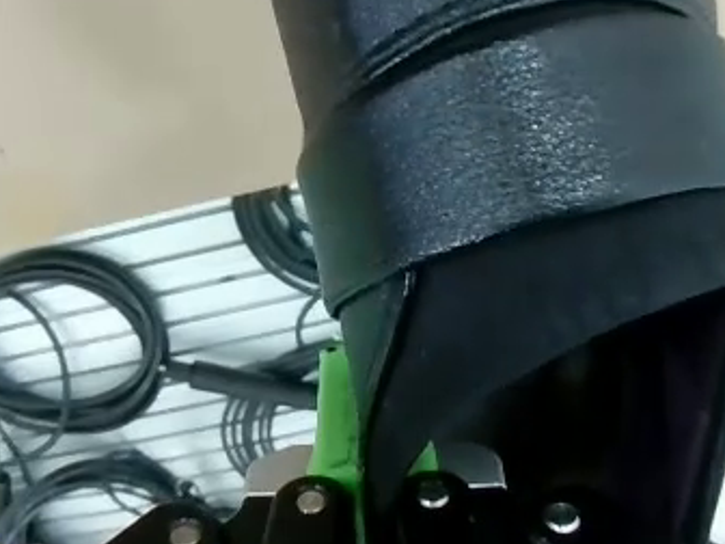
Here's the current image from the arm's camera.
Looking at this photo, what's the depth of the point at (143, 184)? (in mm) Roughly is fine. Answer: Approximately 353 millimetres.
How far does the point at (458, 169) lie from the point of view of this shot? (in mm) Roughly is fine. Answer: Approximately 95 millimetres.
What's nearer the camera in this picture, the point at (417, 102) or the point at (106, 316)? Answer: The point at (417, 102).
